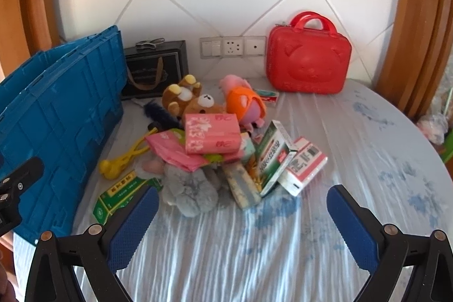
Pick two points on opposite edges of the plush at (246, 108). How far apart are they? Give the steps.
Physical size: about 18.6 cm
Edges: (222, 78), (261, 126)
Size in pixels = sqrt((261 - 222)^2 + (126 - 78)^2) = 62 px
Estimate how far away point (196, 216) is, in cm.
37.2
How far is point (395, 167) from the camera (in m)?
0.460
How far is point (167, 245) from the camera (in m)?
0.316
